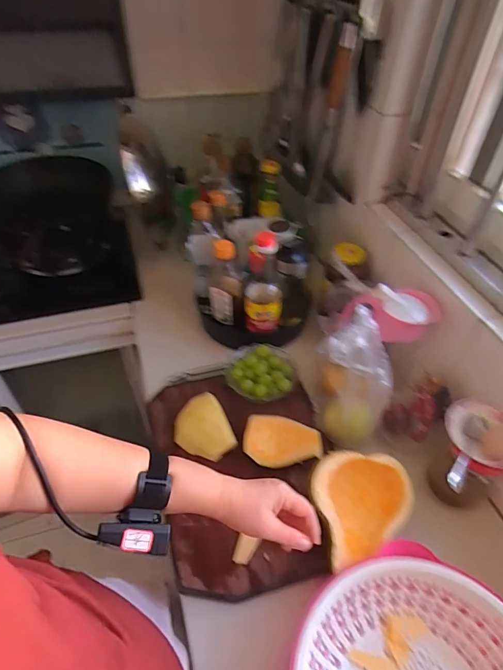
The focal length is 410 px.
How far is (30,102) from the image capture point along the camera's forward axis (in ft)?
3.565

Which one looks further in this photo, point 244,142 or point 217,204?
point 244,142

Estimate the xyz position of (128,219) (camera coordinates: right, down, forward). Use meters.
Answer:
(-0.302, -0.280, 1.050)

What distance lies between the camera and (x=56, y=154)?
3.788 feet

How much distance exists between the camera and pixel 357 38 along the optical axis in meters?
0.709

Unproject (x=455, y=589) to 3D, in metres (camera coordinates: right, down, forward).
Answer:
(0.258, 0.323, 0.478)

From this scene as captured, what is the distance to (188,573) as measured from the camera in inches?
21.46

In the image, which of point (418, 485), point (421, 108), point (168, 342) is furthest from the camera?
point (168, 342)

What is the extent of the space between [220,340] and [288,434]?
30.8cm

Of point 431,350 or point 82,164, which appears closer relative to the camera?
point 431,350

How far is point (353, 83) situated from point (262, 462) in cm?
70.4

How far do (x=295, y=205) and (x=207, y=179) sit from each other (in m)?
0.233

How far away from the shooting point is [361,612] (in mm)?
505

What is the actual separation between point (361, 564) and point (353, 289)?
491 mm

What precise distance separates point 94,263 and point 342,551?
0.935m

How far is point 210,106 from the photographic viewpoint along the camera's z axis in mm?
1219

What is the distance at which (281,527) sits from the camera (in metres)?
0.429

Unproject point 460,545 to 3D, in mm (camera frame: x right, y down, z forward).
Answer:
(335, 338, 613)

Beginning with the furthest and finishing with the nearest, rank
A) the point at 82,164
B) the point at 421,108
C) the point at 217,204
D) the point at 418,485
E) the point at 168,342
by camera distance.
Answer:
the point at 82,164 → the point at 168,342 → the point at 217,204 → the point at 421,108 → the point at 418,485

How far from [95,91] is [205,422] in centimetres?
91.2

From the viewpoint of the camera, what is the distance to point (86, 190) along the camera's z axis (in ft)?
3.869

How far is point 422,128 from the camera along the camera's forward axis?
0.787 metres

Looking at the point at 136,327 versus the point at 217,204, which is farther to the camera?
the point at 136,327
